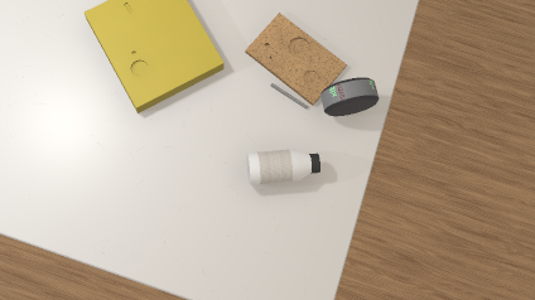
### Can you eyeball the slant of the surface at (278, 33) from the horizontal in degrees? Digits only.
0

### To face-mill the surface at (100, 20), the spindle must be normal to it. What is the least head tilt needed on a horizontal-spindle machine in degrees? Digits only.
90

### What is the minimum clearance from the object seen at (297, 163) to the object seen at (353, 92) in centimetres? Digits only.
6.3

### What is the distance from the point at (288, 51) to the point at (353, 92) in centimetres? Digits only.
14.9

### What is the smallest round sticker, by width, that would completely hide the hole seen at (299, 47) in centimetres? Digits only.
3.6

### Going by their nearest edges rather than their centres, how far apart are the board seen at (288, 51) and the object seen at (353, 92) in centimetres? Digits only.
0.9

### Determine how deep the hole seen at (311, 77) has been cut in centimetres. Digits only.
0.4

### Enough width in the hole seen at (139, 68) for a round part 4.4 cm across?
No

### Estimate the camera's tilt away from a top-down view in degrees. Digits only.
15

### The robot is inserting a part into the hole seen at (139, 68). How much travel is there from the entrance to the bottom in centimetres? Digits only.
0.4

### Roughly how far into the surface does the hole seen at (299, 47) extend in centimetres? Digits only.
0.6

